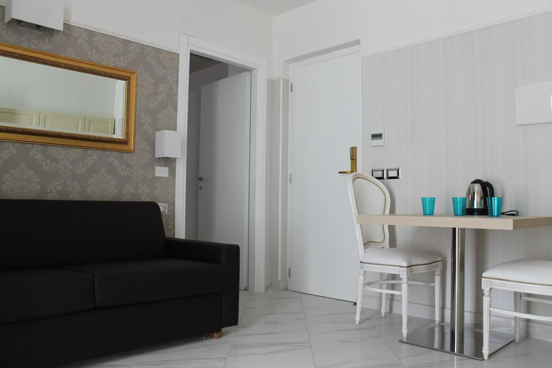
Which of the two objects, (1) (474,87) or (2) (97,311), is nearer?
(2) (97,311)

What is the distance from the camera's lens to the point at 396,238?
11.8 feet

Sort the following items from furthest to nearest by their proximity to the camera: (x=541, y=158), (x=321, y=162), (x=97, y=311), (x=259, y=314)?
(x=321, y=162) → (x=259, y=314) → (x=541, y=158) → (x=97, y=311)

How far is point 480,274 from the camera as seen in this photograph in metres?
3.10

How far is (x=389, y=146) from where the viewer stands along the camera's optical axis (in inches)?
143

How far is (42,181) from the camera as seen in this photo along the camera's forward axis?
2.98 m

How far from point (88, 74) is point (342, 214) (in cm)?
229

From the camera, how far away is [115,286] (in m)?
2.29

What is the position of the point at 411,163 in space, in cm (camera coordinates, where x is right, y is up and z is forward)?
(103, 16, 349)

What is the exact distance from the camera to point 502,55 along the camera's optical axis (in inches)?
121

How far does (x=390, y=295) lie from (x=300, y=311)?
712 millimetres

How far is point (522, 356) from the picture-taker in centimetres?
250

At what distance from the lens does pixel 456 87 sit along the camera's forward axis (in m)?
3.28

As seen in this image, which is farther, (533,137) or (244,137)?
(244,137)

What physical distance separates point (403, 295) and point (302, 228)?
1635 mm

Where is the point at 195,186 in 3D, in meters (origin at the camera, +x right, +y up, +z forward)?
(-0.91, -0.02, 5.23)

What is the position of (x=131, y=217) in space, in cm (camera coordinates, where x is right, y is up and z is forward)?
(-96, -22, 308)

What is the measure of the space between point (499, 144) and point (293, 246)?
2.08 meters

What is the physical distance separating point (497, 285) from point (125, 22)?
3015 mm

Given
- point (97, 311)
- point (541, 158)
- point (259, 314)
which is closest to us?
point (97, 311)

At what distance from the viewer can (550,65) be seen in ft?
9.37

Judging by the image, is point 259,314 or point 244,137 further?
point 244,137

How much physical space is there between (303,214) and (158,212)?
5.03 feet
